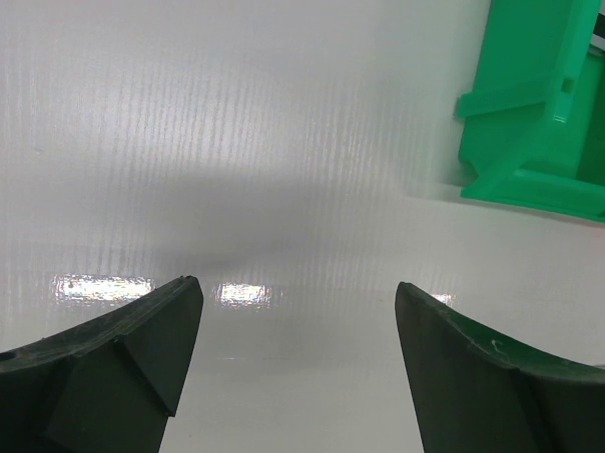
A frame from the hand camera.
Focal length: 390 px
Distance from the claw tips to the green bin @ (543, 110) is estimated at 14.2 cm.
